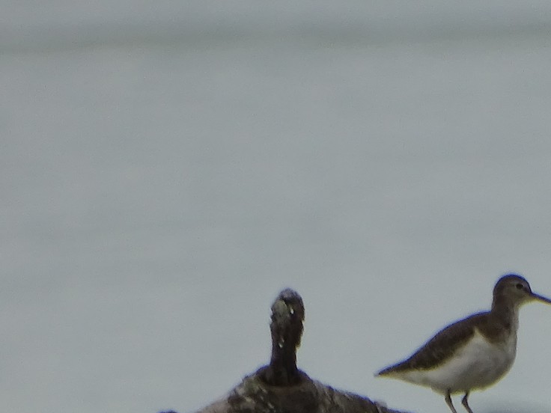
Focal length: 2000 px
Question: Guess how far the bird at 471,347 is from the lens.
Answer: ~1.84 metres

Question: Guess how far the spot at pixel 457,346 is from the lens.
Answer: ~1.85 metres

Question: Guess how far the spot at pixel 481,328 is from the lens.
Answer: ~1.86 metres

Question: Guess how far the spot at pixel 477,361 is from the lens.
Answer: ~1.83 metres

